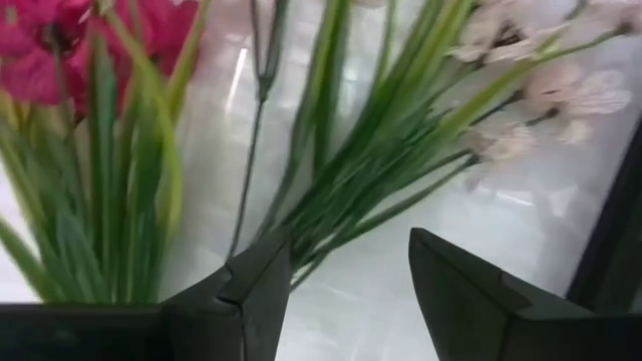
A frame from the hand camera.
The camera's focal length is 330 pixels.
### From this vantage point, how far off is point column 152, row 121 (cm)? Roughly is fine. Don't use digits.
eleven centimetres

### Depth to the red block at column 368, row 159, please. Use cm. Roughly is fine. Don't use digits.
red block not found

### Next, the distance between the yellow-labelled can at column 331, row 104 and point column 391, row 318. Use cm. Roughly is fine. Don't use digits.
not in view

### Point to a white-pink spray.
column 522, row 74

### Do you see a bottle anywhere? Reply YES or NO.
NO

